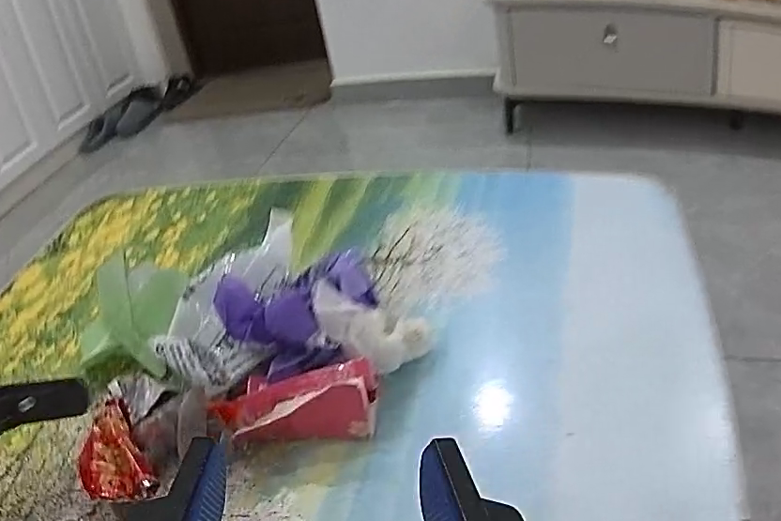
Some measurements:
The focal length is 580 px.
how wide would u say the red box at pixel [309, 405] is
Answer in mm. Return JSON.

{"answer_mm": 33}

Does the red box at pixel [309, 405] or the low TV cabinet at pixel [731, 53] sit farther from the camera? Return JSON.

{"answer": "low TV cabinet"}

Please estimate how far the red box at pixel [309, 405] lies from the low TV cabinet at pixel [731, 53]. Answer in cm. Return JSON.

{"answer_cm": 159.0}

